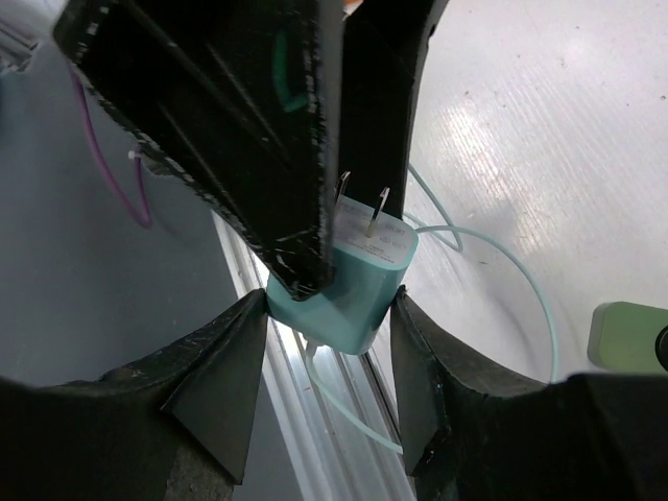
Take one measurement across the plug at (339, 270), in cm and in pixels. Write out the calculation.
Actual span ≈ 4.7 cm
Endpoints: (308, 337), (370, 207)
Apparent span = √((370 - 308)² + (337 - 207)²) = 144 px
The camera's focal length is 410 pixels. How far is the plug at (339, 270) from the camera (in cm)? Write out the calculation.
Depth = focal length · actual span / apparent span = 410 · 4.7 / 144 = 13.4 cm
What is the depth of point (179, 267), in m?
0.419
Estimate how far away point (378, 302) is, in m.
0.122
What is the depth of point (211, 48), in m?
0.091
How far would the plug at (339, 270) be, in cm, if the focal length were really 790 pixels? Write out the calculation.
Depth = focal length · actual span / apparent span = 790 · 4.7 / 144 = 25.8 cm
